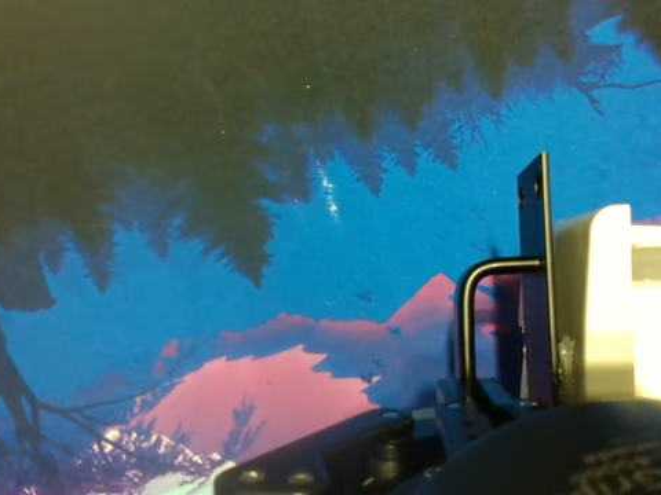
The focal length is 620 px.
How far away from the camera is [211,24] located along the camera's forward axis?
38.2 cm

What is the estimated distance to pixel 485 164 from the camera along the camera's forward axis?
37.0cm

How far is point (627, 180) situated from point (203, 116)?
257 millimetres

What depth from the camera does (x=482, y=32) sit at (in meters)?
0.373

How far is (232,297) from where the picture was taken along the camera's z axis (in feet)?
1.226

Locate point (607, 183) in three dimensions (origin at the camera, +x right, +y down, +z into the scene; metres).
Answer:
(0.166, -0.038, 0.365)

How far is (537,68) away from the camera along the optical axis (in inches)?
14.59

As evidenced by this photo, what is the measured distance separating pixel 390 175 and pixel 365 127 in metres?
0.033

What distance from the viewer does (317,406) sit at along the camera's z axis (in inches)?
14.49

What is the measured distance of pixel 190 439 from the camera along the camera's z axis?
37.0 cm

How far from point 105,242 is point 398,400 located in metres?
0.197

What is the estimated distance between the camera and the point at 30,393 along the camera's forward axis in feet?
1.236

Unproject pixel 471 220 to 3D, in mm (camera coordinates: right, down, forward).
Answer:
(85, -16, 369)

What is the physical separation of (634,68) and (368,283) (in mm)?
206

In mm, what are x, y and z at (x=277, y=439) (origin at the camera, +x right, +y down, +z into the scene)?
(-31, 113, 368)

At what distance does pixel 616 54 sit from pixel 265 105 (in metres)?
0.214

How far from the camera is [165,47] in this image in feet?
1.254

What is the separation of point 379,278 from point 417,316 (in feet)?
0.106
